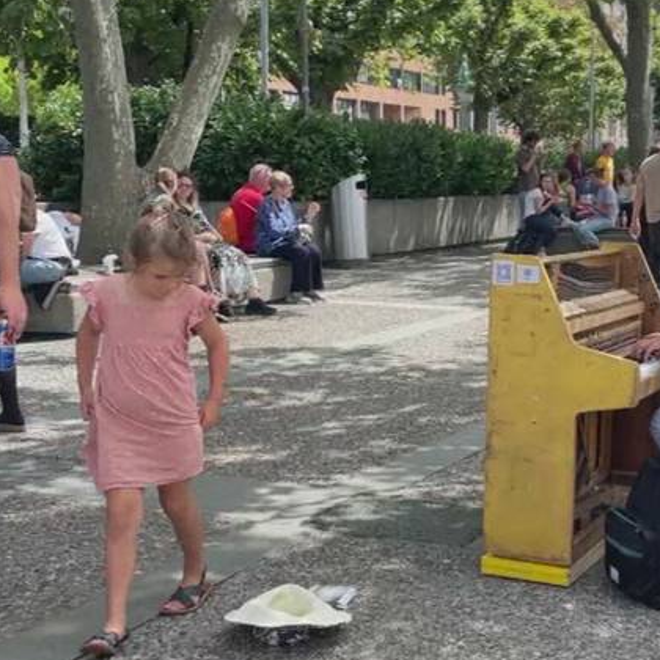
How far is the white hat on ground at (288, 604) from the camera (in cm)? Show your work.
Opposite edges: (224, 615), (351, 615)
Actual size ≈ 38.9 cm
Size in the image = 351 - 224 = 127 px
Focal length ≈ 1230 px
Distance from the camera = focal length × actual size / size in the image = 1230 × 38.9 / 127 = 376.7 cm
